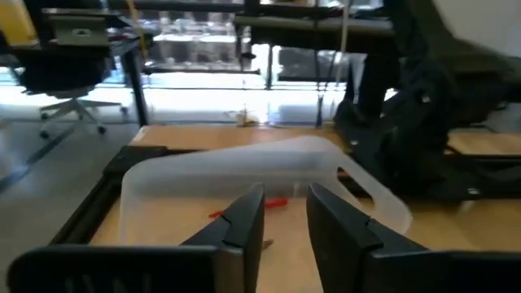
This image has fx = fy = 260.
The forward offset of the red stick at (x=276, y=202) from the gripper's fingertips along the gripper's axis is 16 centimetres.
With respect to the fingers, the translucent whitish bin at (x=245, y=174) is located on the left.
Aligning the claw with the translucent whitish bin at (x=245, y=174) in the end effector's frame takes 3 centimetres to the left and 6 centimetres down.
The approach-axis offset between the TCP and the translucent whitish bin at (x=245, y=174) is 16 centimetres.
